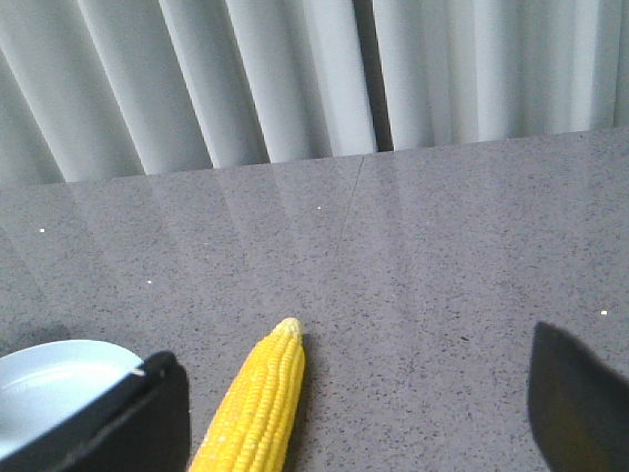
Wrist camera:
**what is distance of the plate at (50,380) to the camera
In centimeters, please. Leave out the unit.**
44.5

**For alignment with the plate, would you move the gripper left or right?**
left

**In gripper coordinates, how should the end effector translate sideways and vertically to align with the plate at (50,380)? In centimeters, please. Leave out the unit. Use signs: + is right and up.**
(-24.8, -19.4)

